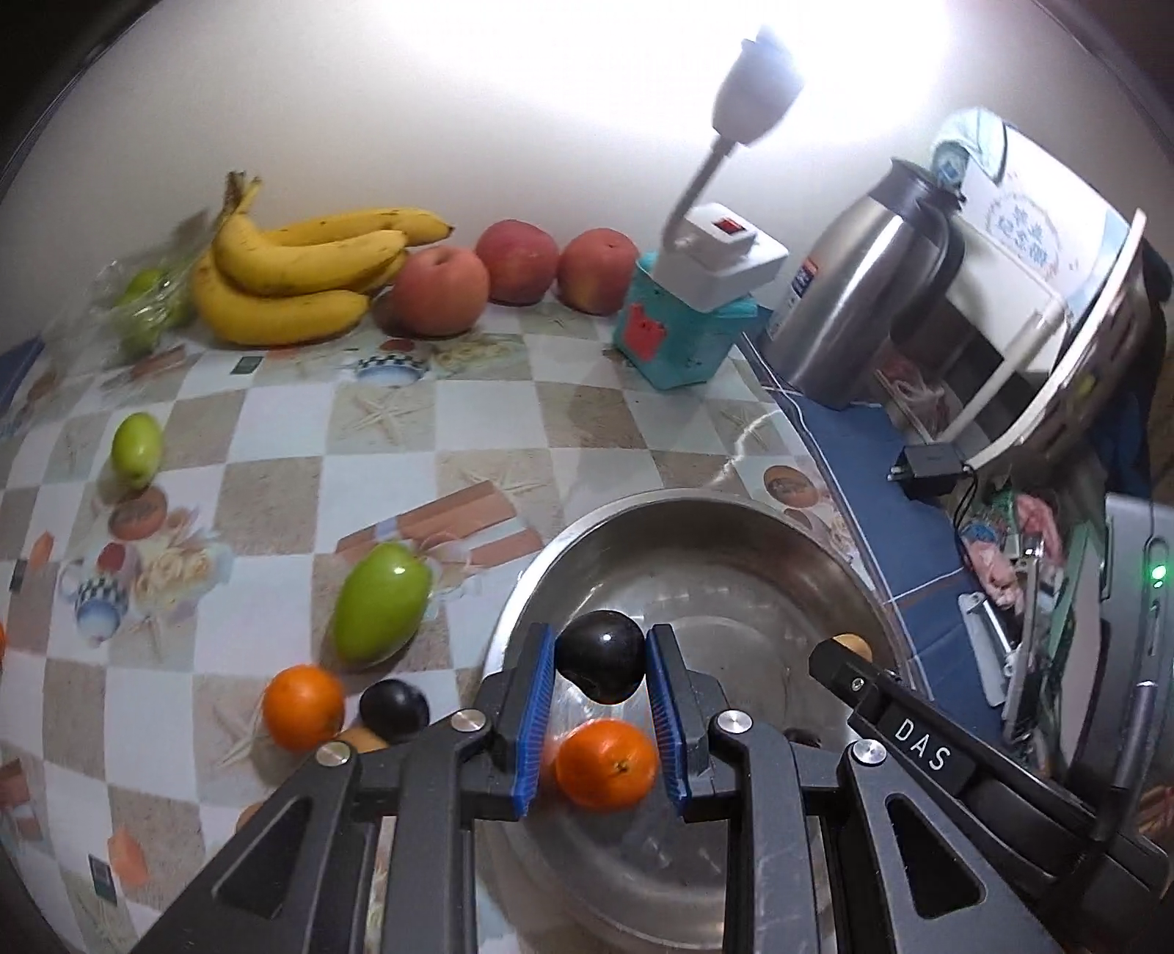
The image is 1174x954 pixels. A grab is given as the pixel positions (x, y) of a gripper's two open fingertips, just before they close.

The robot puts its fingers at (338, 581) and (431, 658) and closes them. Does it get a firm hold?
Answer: Yes

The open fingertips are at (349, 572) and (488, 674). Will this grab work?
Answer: No

